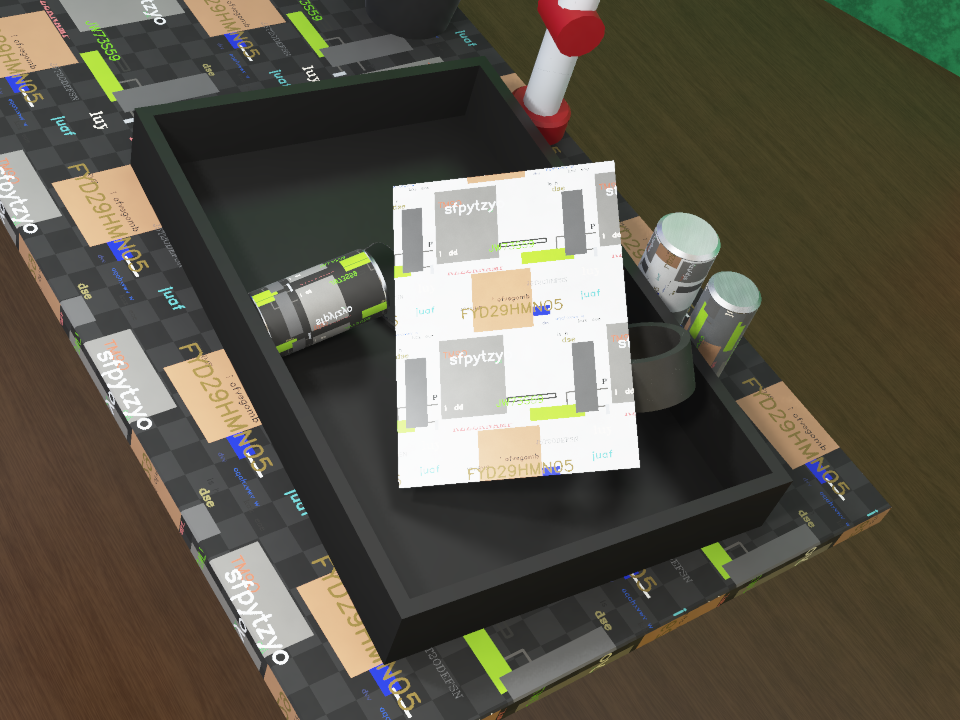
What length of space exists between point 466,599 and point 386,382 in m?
0.279

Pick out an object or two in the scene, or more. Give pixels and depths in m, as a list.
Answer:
- can (322, 301): 1.288 m

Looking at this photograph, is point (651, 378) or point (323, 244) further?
point (323, 244)

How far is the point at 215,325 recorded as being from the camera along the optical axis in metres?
1.328

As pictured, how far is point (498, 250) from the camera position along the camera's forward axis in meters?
1.309

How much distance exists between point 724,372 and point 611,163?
0.270 meters

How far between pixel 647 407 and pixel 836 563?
1398 mm

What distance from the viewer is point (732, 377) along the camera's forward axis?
4.775 ft

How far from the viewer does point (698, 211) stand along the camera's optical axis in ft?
10.050

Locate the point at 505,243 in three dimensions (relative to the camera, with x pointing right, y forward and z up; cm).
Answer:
(2.3, 131.0, 10.7)

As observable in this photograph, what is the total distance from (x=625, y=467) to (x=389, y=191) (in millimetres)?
453

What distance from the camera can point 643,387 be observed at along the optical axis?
4.120ft

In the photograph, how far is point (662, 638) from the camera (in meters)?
2.347

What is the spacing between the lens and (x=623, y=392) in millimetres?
1240

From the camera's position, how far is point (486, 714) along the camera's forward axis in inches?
45.20

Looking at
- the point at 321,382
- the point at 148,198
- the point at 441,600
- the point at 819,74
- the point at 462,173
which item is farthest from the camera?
the point at 819,74

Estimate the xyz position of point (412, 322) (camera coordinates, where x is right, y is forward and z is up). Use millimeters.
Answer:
(-61, 1298, 34)

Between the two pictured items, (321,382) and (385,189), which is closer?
(321,382)
